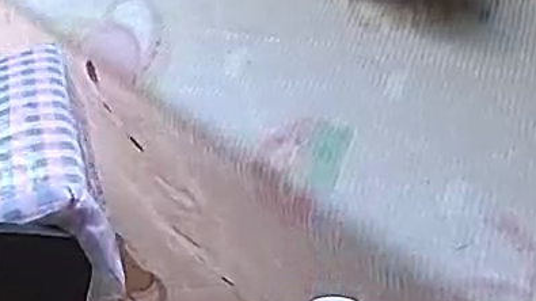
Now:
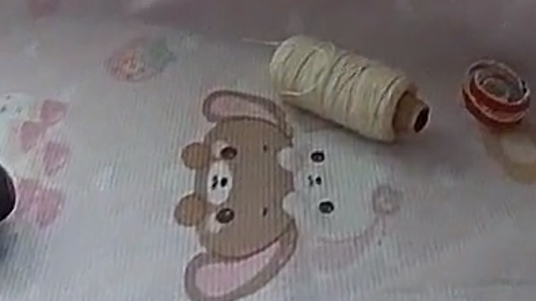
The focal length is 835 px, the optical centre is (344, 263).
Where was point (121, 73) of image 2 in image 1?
out of view
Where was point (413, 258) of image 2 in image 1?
out of view
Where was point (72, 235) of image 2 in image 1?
out of view
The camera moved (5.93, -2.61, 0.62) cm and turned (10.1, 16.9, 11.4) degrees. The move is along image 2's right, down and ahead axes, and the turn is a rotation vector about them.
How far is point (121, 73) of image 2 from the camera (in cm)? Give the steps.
Match in image 1: out of view, so can't triangulate
Depth ≈ 29.4 cm
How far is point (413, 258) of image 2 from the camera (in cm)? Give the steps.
Match in image 1: out of view, so can't triangulate
Depth ≈ 23.2 cm
